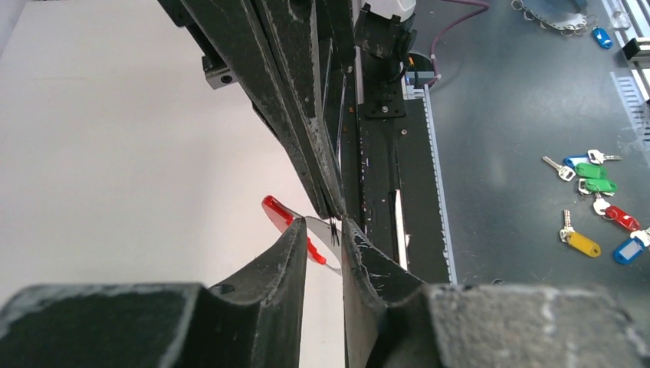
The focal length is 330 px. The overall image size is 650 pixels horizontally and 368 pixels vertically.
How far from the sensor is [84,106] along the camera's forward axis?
2.057 ft

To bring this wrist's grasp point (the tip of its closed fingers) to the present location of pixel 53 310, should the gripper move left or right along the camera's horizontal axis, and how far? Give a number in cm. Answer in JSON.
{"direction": "left", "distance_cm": 2.6}

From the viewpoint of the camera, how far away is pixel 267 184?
54.9 cm

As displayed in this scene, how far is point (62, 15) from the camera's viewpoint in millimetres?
723

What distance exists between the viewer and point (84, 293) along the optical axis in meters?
0.034

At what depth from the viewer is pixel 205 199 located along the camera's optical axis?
0.544m

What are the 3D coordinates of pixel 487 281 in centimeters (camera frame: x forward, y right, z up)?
(47.1, 23.1, -13.9)

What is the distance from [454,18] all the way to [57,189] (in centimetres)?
81.1

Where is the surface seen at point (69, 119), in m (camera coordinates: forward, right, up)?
(0.617, -0.487, 0.125)

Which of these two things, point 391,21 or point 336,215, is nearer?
point 336,215

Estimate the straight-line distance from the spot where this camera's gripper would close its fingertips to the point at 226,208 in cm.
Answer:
42.0

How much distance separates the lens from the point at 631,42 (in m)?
0.601

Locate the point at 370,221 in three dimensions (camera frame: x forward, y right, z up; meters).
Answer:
(0.514, 0.068, -0.057)

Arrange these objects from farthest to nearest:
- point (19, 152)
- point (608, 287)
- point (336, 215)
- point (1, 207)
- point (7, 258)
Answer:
1. point (19, 152)
2. point (1, 207)
3. point (7, 258)
4. point (608, 287)
5. point (336, 215)

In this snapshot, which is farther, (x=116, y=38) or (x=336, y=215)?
(x=116, y=38)

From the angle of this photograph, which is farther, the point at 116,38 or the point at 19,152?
the point at 116,38

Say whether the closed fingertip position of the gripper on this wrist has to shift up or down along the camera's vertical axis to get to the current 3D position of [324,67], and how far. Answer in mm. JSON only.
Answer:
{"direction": "up", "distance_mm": 68}

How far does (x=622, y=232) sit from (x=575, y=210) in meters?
0.069

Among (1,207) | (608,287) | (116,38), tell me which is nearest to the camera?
(608,287)

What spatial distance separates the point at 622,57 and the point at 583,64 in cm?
7.3

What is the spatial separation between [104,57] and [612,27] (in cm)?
101.8

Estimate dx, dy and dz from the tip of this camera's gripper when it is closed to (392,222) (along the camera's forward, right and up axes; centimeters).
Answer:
(36.2, 10.3, -4.0)

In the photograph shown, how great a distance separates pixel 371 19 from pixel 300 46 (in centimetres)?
42.5

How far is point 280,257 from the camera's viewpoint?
98 millimetres

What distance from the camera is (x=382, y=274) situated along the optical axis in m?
0.085

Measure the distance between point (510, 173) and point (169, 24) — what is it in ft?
2.400

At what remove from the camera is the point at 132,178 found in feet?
1.855
